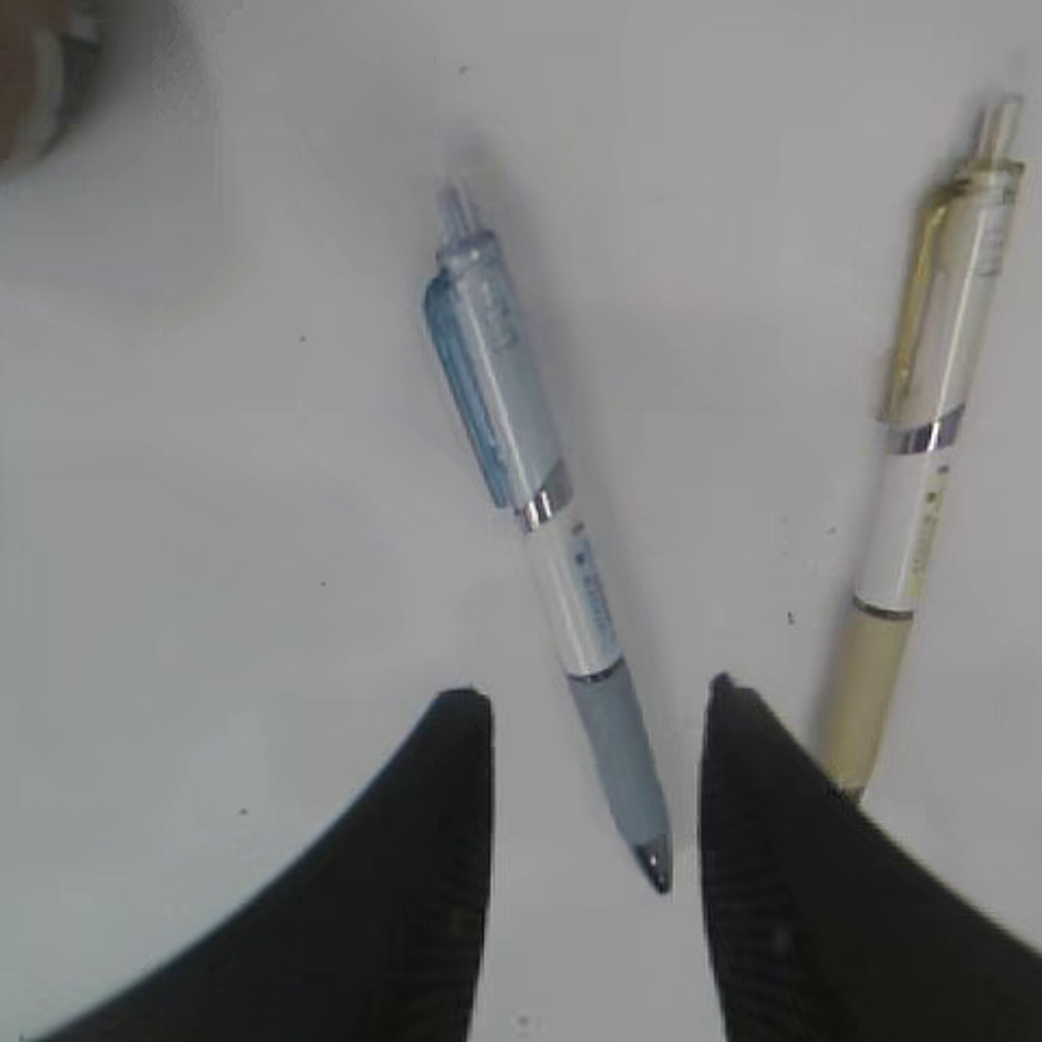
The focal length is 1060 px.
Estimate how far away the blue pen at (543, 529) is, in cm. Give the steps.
Physical span ≈ 14.1 cm
Endpoints: (443, 227), (664, 890)
Apparent span = √((664 − 443)² + (890 − 227)²) = 699 px
Depth = focal length × physical span ÷ apparent span = 1060 × 14.1 ÷ 699 = 21.4 cm
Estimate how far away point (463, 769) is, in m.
0.098
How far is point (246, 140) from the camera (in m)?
0.176
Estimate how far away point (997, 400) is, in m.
0.206
